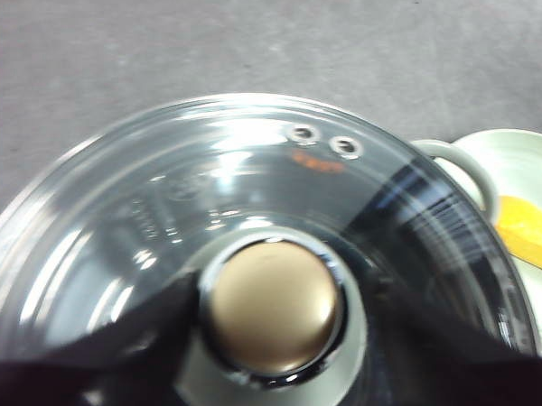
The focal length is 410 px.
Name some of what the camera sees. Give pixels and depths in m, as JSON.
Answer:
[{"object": "lid", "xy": [215, 162], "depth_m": 0.217}, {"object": "knob", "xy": [273, 308], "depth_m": 0.124}]

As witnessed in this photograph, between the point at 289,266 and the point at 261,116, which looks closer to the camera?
the point at 289,266

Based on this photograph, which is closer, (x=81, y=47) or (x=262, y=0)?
(x=81, y=47)

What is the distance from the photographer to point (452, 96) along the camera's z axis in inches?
16.81

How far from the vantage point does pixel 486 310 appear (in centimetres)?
18.6

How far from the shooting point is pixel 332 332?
124 millimetres

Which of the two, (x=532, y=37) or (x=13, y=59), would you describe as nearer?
(x=13, y=59)

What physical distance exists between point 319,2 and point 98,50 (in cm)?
25.4

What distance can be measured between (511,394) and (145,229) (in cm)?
18.3

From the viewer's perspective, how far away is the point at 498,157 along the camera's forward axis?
1.262 feet

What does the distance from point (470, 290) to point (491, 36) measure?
15.84 inches

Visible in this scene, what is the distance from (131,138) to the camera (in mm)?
207

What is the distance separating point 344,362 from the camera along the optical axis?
133mm

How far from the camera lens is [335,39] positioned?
1.502 ft

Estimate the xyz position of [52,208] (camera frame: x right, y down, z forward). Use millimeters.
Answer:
(-99, 3, 191)

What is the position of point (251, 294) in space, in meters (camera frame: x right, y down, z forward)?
(-0.006, 0.028, 0.126)

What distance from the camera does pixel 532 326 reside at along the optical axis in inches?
6.84

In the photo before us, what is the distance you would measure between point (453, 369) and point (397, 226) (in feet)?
0.432
